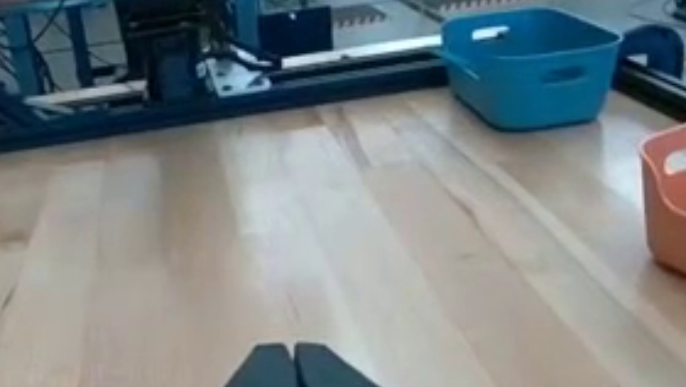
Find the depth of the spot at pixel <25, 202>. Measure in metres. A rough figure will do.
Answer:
0.58
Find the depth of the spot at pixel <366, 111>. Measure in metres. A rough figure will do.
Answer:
0.71
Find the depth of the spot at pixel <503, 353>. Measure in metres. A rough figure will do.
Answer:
0.37
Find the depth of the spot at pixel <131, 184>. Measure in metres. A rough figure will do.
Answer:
0.60
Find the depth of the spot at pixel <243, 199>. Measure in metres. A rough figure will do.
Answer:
0.56
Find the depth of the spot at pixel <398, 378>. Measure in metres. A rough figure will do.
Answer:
0.36
